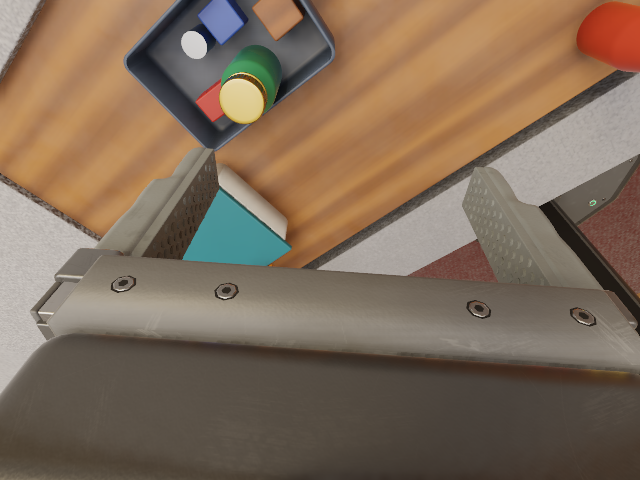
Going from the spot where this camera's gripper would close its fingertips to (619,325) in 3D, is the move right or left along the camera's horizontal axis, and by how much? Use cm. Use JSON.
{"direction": "right", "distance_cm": 4.9}

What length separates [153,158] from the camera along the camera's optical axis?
1.419 ft

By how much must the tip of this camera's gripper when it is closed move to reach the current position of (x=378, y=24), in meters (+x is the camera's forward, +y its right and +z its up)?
(0.178, 0.045, 0.174)

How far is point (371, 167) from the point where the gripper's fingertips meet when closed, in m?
0.28

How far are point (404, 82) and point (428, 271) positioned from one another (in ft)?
4.12

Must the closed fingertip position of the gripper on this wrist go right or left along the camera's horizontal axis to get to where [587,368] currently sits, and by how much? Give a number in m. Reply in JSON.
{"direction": "right", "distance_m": 0.038}

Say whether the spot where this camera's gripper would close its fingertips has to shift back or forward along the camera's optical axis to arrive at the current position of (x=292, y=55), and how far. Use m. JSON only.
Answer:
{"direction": "forward", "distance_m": 0.194}

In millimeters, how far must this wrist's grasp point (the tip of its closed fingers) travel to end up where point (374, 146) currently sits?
274

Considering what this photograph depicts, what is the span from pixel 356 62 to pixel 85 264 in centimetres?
34.0

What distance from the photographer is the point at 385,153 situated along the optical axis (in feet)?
1.39

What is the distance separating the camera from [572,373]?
62mm

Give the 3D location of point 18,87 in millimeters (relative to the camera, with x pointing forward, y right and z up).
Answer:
(382, -318, 161)

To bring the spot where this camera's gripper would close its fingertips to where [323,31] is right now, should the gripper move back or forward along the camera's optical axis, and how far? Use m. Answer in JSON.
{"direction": "forward", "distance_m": 0.139}

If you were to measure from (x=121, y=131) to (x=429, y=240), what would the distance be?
0.41m

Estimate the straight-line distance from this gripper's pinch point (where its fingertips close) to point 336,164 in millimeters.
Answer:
279

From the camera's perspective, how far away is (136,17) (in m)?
0.34

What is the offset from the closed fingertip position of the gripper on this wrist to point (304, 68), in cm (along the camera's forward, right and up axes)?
(19.5, -2.5, 14.1)

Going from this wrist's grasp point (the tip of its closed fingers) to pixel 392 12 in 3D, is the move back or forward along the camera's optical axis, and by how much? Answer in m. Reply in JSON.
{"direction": "forward", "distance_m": 0.172}

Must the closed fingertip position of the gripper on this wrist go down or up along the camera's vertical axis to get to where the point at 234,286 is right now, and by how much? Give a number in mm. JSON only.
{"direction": "down", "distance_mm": 37}

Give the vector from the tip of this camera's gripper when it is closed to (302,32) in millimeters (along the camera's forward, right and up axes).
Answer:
(181, -26, 168)
